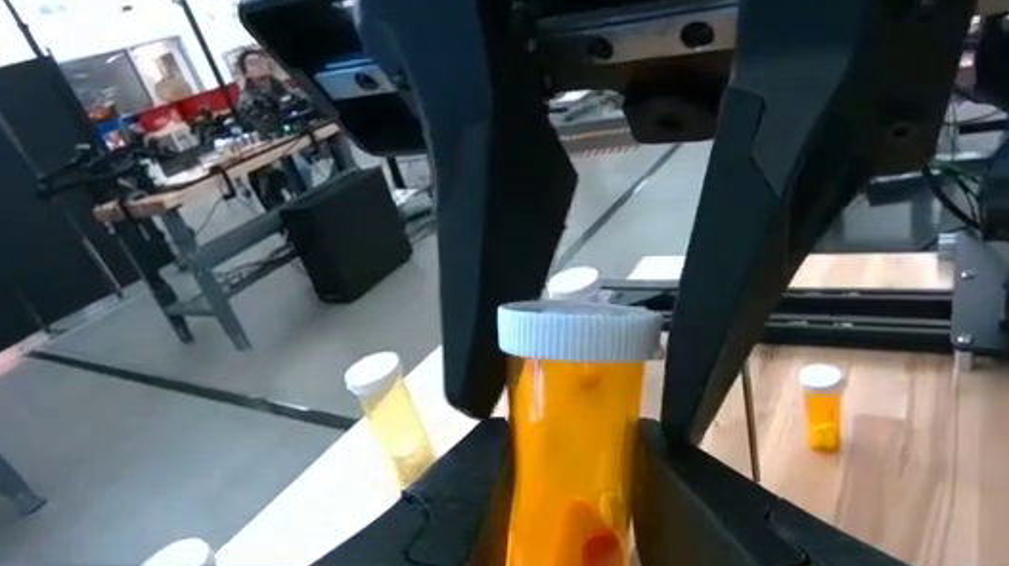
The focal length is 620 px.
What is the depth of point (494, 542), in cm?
7.7
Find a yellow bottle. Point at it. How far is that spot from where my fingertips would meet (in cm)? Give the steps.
Where the fingertips would meet: at (580, 449), depth ≈ 11.0 cm
Yellow bottle: at (376, 373), depth ≈ 28.8 cm
Ahead = object depth - fingertip depth = 28.8 - 11.0 = 17.8 cm
Right of the fingertips ≈ -7.8 cm
Down from the fingertips ≈ -0.4 cm
Total distance = sqrt(ahead^2 + right^2 + down^2) = sqrt(17.8^2 + (-7.8)^2 + (-0.4)^2) = 19.4 cm
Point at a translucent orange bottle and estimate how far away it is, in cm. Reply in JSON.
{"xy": [581, 347], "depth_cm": 9.3}
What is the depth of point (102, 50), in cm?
399.2
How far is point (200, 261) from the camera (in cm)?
310.8
